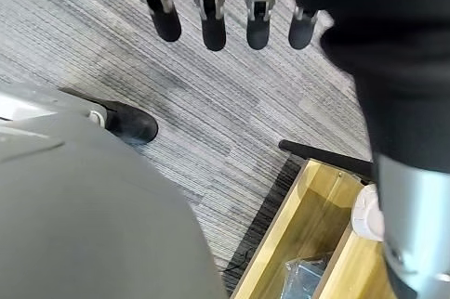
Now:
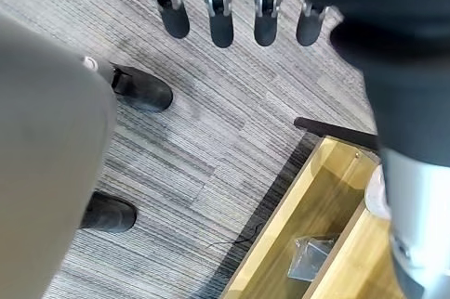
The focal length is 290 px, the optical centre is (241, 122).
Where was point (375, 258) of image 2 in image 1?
[364, 279]
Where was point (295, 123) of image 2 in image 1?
[279, 146]
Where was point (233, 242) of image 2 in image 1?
[224, 270]
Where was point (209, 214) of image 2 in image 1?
hidden
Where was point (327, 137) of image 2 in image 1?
[311, 160]
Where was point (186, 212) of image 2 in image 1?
hidden
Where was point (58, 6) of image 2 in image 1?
[39, 44]
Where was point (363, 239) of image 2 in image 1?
[353, 261]
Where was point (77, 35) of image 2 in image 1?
[60, 72]
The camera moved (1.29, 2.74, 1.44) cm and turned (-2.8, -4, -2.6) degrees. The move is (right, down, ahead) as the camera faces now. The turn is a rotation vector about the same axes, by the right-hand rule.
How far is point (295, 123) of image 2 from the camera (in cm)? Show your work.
Same point in image 1: (279, 146)
Lens distortion: small
Without the rotation = (279, 146) rotated by (2.8, 4, 2.6) degrees = (299, 134)
Parallax in y = 134 - 123 = 11 px
Pixels from centre = 134 - 122 = 12 px
Depth = (focal length × move down - pixels from centre × move ahead) / parallax = (290 × 2.74 - 12 × 1.44) / 11 = (794.6 - 17.28) / 11 = 777.32 / 11 = 70.7 cm
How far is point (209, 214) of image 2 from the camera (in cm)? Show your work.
Same point in image 1: hidden, so can't triangulate
Depth ≈ 67.1 cm
